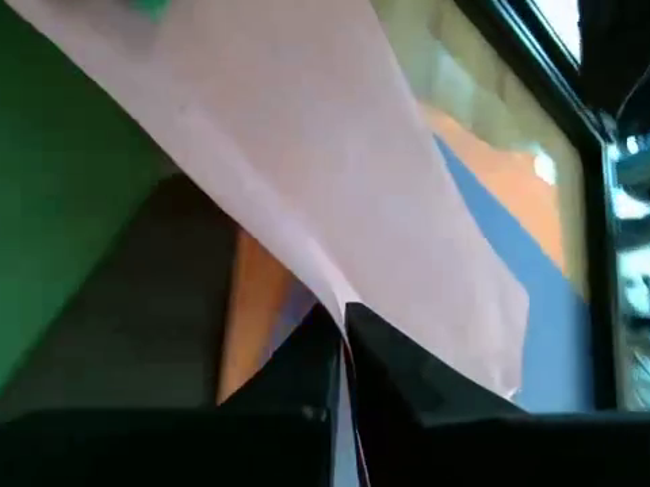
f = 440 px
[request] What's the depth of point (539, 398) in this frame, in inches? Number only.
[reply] 11.6
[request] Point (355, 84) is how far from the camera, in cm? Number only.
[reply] 21.9
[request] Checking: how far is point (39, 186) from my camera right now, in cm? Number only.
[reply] 11.7
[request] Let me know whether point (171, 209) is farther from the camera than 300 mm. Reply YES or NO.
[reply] NO.
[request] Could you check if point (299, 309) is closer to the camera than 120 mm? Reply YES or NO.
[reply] NO.
